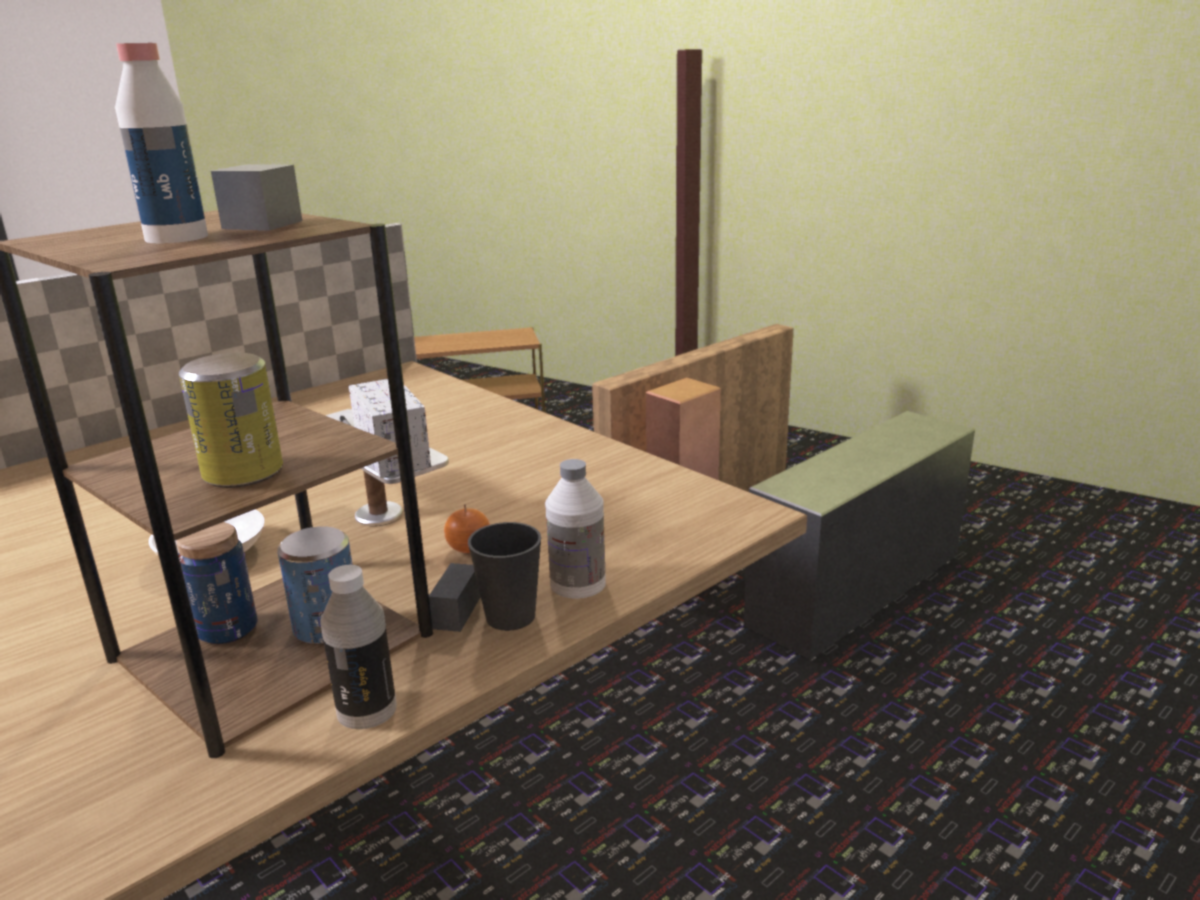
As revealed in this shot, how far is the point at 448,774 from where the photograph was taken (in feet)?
6.65

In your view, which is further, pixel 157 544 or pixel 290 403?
pixel 290 403

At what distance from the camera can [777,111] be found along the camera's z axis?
11.253 ft

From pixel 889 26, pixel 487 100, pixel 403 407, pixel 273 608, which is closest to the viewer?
pixel 403 407

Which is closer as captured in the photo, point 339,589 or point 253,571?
point 339,589

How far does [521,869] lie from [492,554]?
1.02m

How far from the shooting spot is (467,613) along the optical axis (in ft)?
3.42

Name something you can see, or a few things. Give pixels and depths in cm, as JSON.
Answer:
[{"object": "jar", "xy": [218, 584], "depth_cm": 97.0}]

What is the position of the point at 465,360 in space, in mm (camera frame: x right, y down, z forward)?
(-703, -468, 4793)

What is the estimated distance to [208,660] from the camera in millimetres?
976

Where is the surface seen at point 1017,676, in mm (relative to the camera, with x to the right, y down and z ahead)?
(1042, 565, 2288)

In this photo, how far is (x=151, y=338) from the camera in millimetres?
1579

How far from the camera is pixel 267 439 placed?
85.2 centimetres

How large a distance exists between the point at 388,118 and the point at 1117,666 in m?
3.88

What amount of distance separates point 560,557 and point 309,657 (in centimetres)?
29.4

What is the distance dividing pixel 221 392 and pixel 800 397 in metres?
3.20

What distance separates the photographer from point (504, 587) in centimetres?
99.1

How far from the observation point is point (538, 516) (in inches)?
50.16
